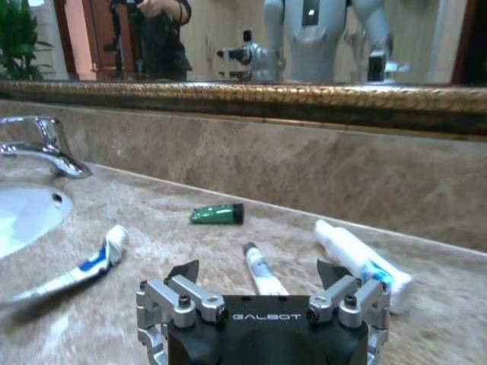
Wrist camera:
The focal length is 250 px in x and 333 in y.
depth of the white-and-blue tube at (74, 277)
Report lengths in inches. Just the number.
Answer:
12.7
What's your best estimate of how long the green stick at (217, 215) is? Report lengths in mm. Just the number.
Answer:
96
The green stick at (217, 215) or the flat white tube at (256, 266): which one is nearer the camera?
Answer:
flat white tube
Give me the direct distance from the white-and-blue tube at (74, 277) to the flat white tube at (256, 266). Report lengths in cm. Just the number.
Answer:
23.9
